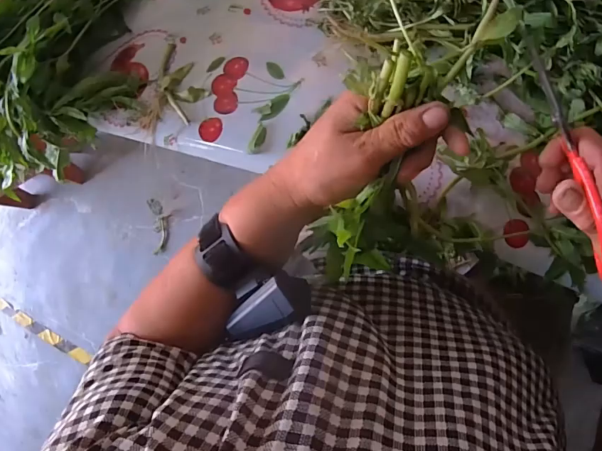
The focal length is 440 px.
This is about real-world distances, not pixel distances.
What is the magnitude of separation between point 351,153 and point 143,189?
1185 millimetres

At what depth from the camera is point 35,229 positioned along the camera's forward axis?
146.1 centimetres

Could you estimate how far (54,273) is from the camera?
1.41 m

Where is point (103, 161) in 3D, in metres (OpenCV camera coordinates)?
(-0.683, -0.235, 1.396)

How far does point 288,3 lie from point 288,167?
0.24 meters

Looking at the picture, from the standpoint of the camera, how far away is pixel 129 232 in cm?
131.7

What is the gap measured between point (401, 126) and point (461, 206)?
14.2cm

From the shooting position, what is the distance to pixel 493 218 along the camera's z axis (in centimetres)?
36.3

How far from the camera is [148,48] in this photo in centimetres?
45.8

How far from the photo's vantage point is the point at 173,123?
16.96 inches

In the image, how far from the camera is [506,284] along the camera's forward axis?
53.9 centimetres

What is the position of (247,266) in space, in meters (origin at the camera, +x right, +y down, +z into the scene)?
(-0.039, 0.029, 0.315)

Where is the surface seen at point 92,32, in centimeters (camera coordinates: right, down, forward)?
(-26.2, -24.7, 46.7)

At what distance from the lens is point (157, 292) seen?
0.34 meters

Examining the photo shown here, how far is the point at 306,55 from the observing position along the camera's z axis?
411mm
